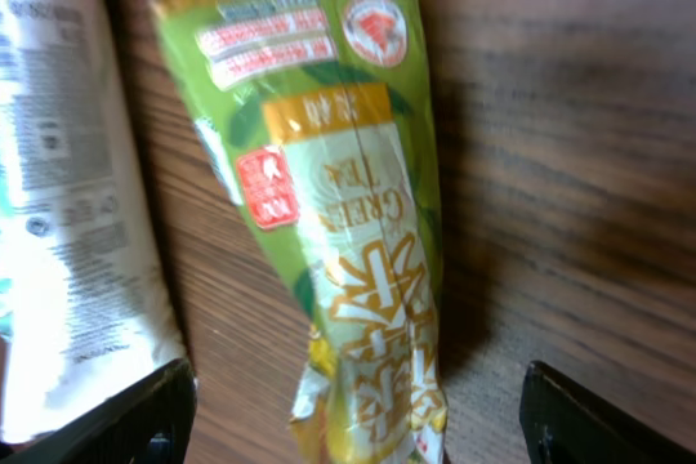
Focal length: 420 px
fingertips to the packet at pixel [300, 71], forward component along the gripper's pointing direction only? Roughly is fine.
2 centimetres
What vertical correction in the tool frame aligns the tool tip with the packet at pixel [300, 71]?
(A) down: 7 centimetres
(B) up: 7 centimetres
(B)
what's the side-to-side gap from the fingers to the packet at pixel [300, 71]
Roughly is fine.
left: 1 centimetre
